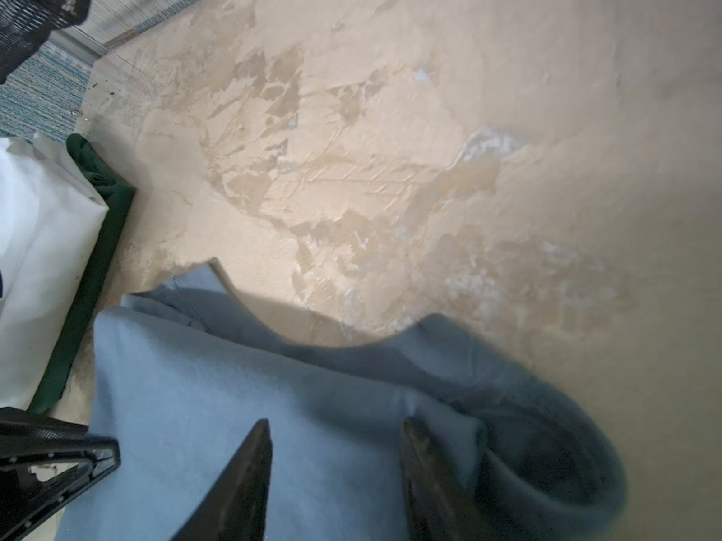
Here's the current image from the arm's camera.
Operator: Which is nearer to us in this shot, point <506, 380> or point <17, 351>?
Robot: point <506, 380>
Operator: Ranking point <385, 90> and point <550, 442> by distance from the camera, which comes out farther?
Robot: point <385, 90>
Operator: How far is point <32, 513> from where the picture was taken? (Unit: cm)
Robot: 15.2
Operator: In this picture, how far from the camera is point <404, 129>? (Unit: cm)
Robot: 13.7
